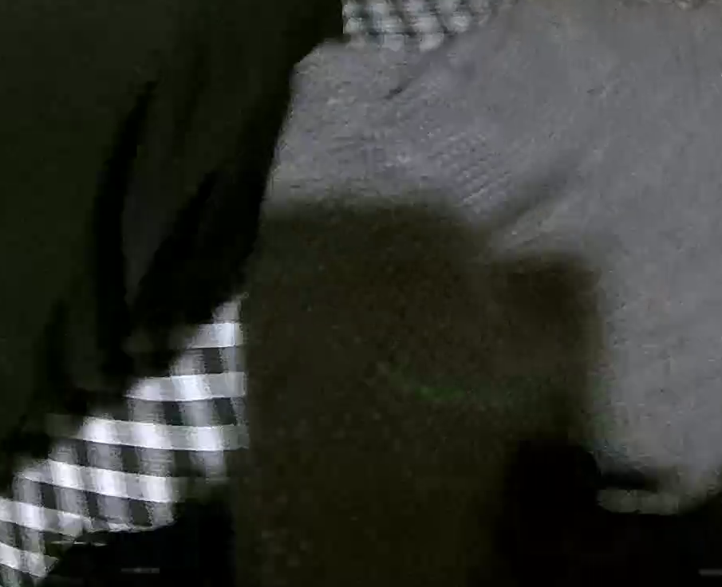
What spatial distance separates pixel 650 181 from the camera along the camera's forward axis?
0.538 feet

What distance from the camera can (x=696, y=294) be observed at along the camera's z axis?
149 millimetres

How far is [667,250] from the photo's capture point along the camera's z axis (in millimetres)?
155

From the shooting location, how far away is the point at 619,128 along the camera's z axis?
0.172m

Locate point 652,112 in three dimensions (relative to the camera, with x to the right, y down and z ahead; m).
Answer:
(0.124, -0.080, 0.177)

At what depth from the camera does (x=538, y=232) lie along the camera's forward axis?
157 millimetres

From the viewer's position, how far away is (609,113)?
0.175 meters

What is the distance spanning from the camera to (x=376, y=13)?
224 mm

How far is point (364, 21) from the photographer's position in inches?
8.69

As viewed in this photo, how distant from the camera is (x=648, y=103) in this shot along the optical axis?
0.179 metres
